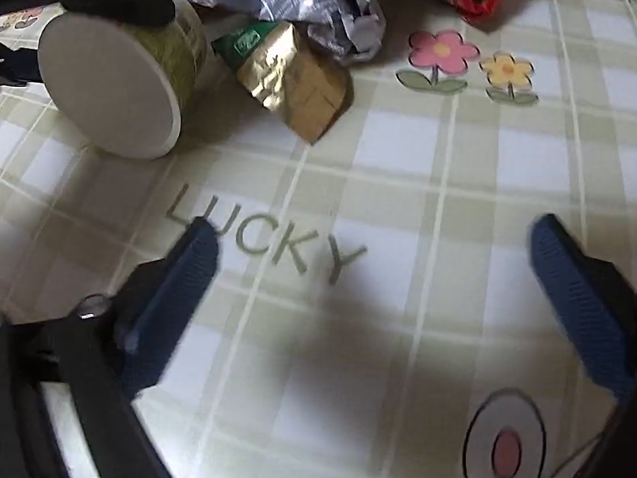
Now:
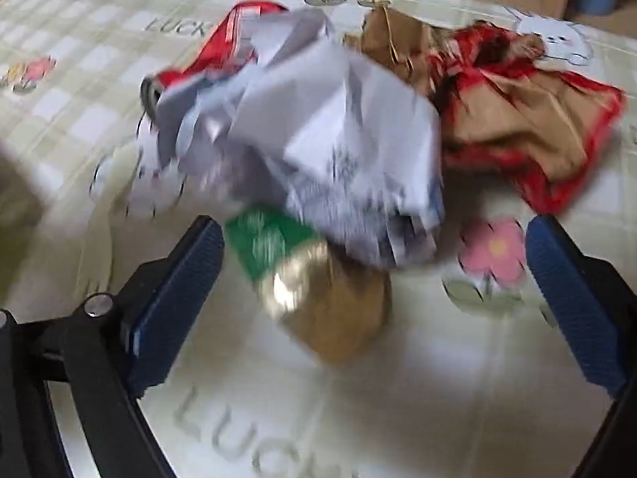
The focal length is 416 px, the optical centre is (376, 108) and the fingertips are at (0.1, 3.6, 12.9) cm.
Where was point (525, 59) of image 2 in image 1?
out of view
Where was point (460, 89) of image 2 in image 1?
out of view
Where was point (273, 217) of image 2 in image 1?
[249, 26]
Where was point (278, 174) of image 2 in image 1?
out of view
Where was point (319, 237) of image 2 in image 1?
[286, 23]
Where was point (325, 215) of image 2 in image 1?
[289, 6]
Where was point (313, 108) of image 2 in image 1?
out of view
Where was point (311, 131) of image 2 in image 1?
out of view
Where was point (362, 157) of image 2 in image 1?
out of view
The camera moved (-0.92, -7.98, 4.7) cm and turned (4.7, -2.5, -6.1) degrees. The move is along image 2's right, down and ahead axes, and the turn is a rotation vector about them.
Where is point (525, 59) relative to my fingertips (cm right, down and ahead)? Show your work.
Same point in image 1: out of view, so can't triangulate
Depth ≈ 21.2 cm
Right of the camera ≈ 8.0 cm
Down from the camera ≈ -2.6 cm
From the fingertips = (right, down, depth) - fingertips = (8.0, -2.6, 21.2) - (0.1, 3.6, 12.9) = (7.9, -6.2, 8.3) cm
If I closed now, would that point be between the fingertips? no
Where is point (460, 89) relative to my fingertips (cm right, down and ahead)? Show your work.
Same point in image 1: out of view, so can't triangulate
Depth ≈ 19.8 cm
Right of the camera = (x - centre x) * depth / focal length = (460 - 376) * 19.8 / 416 = 4.0 cm
Down from the camera = (y - centre y) * depth / focal length = (89 - 108) * 19.8 / 416 = -0.9 cm
From the fingertips = (right, down, depth) - fingertips = (4.0, -0.9, 19.8) - (0.1, 3.6, 12.9) = (3.9, -4.5, 6.9) cm
If I closed now, would that point be between the fingertips? no
